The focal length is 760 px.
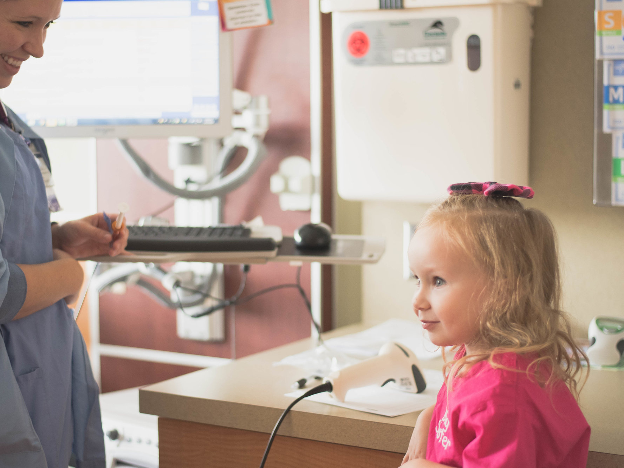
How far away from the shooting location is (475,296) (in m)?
0.82

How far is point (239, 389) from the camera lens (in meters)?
1.17

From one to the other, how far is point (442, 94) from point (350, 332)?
54 centimetres

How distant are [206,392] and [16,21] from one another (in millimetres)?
594

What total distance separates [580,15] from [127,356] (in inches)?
52.3

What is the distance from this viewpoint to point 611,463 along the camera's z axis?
0.93m

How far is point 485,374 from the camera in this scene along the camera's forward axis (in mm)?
787

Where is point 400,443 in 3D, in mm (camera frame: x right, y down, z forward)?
(117, 277, 1006)

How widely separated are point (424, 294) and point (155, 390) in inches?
20.3

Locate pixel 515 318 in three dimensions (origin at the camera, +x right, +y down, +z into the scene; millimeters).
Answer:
(215, 90, 817)

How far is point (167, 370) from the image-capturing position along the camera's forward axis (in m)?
1.92

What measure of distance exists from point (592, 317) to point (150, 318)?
105 cm

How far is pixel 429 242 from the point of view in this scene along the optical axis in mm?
836

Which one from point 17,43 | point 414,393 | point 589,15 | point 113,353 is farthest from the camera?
point 113,353

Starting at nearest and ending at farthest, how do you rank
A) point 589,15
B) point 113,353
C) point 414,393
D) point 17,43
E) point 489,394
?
point 489,394 → point 17,43 → point 414,393 → point 589,15 → point 113,353

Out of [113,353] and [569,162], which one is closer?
[569,162]

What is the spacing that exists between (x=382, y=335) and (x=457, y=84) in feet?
1.68

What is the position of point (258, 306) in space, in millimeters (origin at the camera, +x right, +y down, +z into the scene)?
(-129, 175, 1814)

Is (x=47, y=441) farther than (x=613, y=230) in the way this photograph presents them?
No

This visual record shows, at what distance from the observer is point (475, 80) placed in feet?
4.66

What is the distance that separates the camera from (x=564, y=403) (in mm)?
812

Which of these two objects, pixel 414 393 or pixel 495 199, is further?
pixel 414 393

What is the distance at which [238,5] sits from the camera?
1.51 meters
